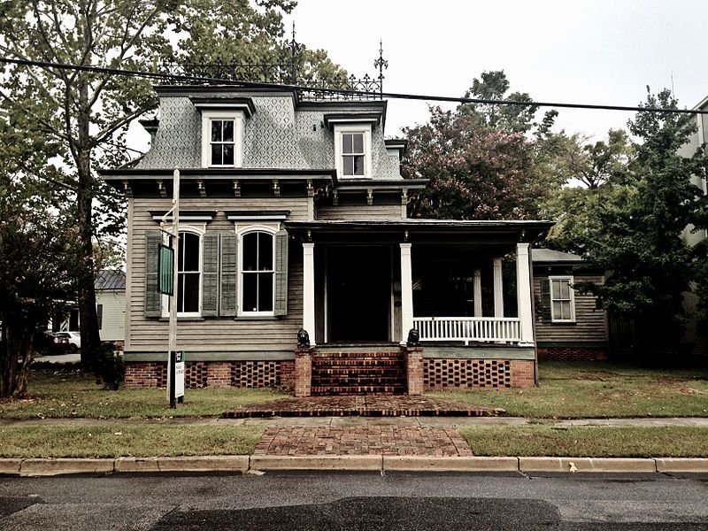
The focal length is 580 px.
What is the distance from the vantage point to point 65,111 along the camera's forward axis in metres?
20.2

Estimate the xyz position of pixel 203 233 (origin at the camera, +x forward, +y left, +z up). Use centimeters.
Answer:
(1560, 405, 87)

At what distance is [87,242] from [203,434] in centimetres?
1415

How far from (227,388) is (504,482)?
9.27m

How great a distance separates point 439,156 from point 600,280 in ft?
28.1

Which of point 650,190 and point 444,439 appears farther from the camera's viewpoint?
point 650,190

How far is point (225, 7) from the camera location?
2277 centimetres

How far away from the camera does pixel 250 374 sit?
15227 millimetres

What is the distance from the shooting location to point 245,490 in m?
6.27

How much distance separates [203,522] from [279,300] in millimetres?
10289

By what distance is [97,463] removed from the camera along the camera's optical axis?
729 cm

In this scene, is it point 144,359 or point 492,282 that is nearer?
point 144,359

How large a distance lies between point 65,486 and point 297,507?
2854mm

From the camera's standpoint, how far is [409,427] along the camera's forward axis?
934cm

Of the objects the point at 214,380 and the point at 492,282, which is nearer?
the point at 214,380

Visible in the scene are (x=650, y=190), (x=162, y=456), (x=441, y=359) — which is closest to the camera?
(x=162, y=456)

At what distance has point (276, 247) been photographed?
15.5m

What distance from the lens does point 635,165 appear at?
24.4 m

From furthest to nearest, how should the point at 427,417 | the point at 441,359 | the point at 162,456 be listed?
the point at 441,359, the point at 427,417, the point at 162,456

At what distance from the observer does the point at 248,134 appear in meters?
16.5

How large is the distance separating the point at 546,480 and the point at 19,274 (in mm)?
10399

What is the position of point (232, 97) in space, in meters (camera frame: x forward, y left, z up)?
(16.05, 3.36, 4.63)

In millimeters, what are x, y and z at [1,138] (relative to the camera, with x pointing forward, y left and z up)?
(18891, 11471, 4131)
